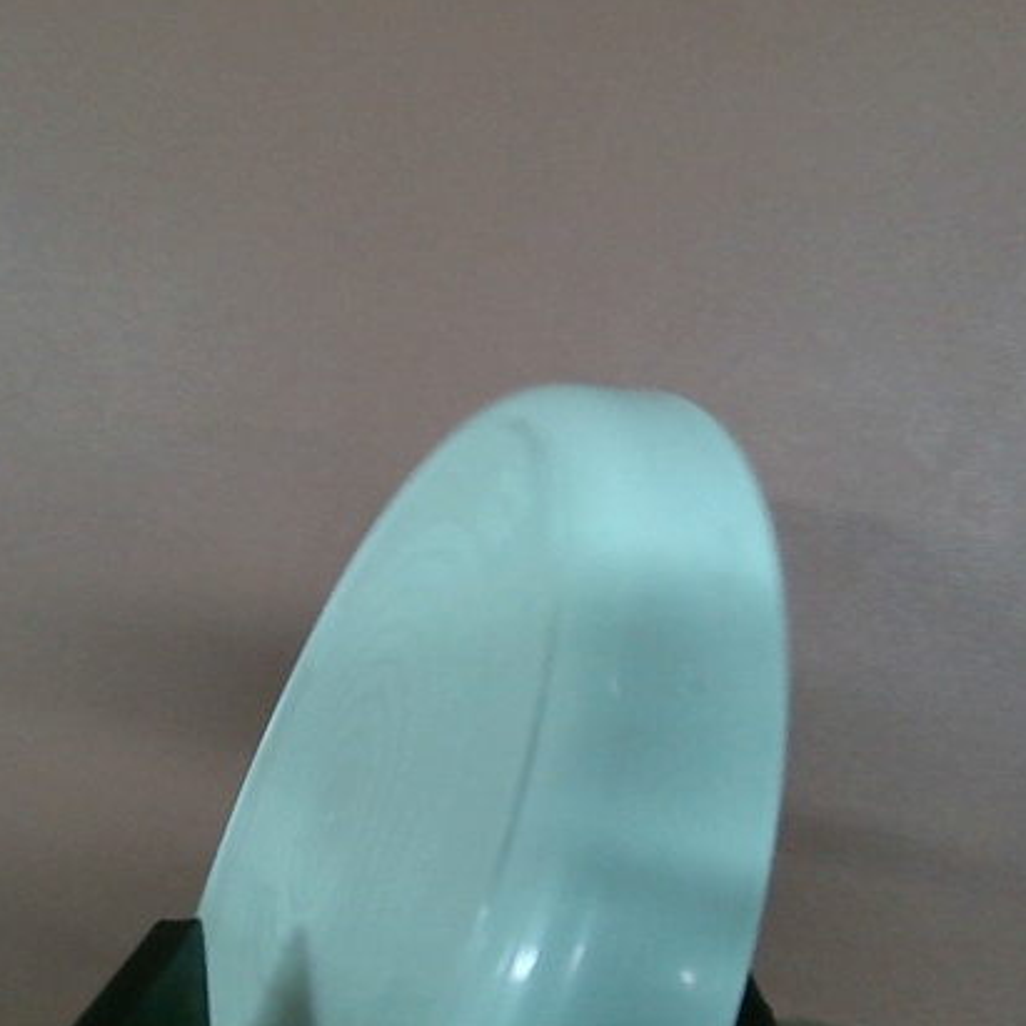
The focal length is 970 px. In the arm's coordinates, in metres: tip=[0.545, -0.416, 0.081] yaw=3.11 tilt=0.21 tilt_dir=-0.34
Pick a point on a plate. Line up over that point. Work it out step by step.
Plate: at (483, 897)
Where the gripper would land: (443, 948)
Offset right in the picture ≈ 0.020 m
Offset up in the picture ≈ 0.031 m
Picture right, in the arm's axes = (cos(yaw), sin(yaw)) = (cos(3.11), sin(3.11)) = (-1.000, 0.032)
Picture up, in the arm's axes = (-sin(yaw), cos(yaw)) = (-0.032, -1.000)
Move = offset right × picture right + offset up × picture up = 0.020 × (-1.000, 0.032) + 0.031 × (-0.032, -1.000) = (-0.021, -0.030) m
Target = tip + move = (0.545, -0.416) + (-0.021, -0.030) = (0.524, -0.446) m
Length of the move = √((-0.021)² + (-0.030)²) = 0.037 m
Lined up before moving (within 0.02 m)? 0.037 ≥ 0.02, so no
